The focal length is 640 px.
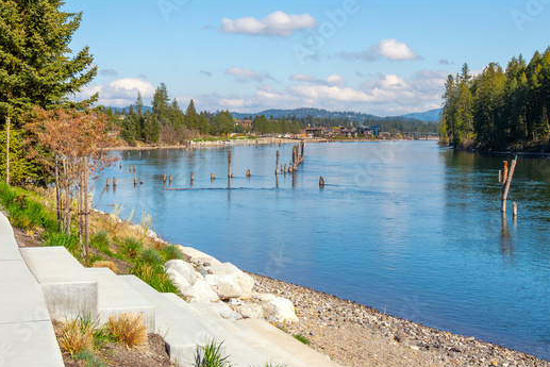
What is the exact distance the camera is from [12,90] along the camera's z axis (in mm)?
24031

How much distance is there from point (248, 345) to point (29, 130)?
60.7 ft

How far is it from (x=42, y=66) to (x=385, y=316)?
1594cm

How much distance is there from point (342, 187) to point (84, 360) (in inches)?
2038

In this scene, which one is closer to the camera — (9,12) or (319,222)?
(9,12)

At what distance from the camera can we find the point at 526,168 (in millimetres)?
77457

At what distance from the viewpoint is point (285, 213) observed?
1547 inches

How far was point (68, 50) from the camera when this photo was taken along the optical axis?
25030 mm

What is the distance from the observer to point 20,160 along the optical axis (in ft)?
79.9

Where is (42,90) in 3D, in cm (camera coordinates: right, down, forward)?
(-884, -351, 2435)

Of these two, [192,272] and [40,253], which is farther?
[192,272]

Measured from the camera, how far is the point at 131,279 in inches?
370

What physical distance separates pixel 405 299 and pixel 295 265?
584 cm

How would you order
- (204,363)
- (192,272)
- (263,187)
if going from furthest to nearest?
(263,187), (192,272), (204,363)

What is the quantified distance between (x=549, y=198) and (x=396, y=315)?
106ft

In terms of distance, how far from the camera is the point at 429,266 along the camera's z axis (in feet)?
77.2

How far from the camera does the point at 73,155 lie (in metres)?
15.1

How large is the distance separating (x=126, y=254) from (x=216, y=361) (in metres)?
8.03

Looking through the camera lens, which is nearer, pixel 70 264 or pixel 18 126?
pixel 70 264

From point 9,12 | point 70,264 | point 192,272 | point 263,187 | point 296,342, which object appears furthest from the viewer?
point 263,187

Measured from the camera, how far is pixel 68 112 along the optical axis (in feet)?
68.4

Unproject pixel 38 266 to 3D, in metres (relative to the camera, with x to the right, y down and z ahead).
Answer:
(-2.90, 1.02, 7.91)

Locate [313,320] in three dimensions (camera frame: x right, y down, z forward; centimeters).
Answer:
(88, 314, 1475)
